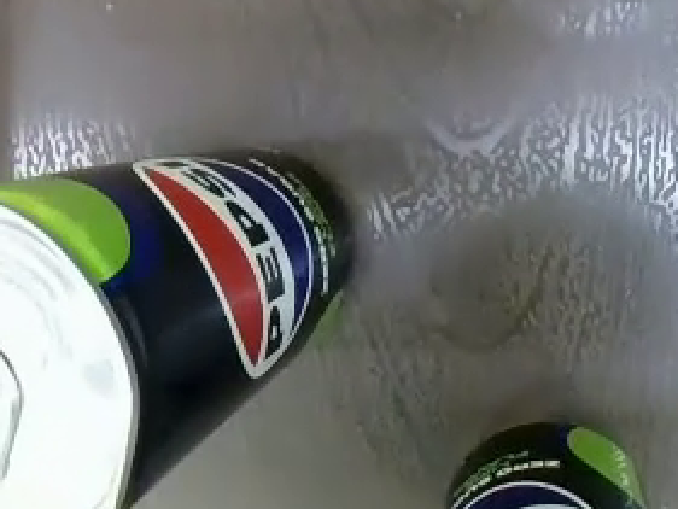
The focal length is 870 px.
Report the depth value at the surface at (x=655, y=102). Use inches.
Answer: 7.7 inches
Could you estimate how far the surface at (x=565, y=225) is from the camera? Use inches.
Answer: 8.1 inches
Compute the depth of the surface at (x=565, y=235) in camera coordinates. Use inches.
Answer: 8.1 inches
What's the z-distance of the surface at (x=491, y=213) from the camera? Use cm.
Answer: 20.8 centimeters
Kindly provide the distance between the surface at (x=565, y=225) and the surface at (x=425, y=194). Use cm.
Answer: 3.5 centimeters
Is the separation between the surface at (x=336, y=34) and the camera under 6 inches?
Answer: no
